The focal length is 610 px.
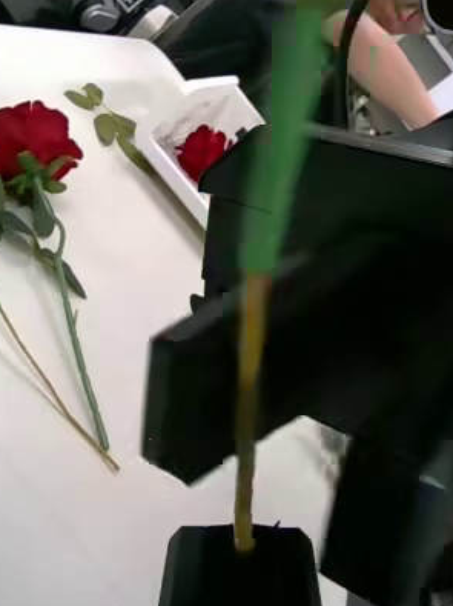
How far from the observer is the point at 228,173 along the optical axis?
14.2cm

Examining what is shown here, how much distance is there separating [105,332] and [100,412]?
84mm

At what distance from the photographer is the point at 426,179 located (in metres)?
0.11

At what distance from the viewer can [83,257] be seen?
58.9cm

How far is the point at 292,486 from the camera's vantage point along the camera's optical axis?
25.84 inches

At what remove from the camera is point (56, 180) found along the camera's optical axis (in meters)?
0.56

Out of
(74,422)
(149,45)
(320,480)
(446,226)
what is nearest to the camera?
(446,226)

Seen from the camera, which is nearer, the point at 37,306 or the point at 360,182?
the point at 360,182

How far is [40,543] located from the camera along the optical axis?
1.290 feet

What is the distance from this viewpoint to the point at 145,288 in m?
0.64

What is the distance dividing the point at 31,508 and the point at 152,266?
326mm

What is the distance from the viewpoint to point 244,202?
0.14 metres

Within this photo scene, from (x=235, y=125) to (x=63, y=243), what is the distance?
0.53 metres

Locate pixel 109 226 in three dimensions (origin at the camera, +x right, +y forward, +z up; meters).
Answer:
(-0.126, 0.653, 0.083)

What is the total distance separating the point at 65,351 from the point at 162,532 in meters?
0.16

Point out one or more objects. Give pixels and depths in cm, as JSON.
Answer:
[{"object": "red bloom", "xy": [201, 151], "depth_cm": 79.7}, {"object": "red flower", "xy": [26, 136], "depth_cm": 51.1}]

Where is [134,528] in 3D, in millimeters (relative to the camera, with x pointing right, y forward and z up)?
(-67, 459, -164)

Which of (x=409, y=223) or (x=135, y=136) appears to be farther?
(x=135, y=136)
